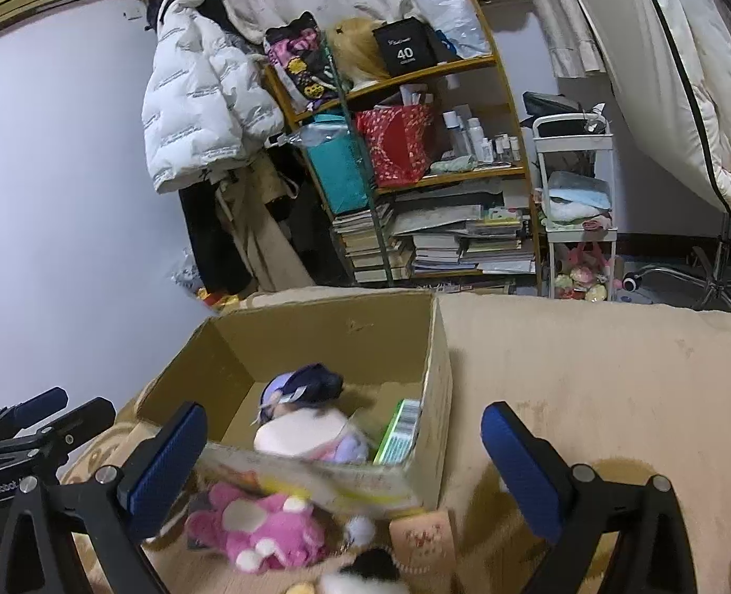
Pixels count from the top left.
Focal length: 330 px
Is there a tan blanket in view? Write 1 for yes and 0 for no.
1

